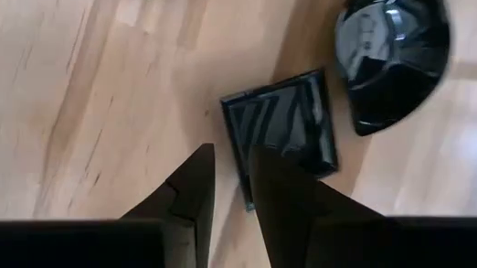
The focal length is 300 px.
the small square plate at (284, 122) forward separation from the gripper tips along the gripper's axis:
5.3cm
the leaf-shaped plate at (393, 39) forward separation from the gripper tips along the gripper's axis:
7.2cm
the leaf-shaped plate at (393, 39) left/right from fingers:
9.4cm to the right
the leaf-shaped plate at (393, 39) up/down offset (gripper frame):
3.2cm up
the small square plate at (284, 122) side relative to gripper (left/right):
right
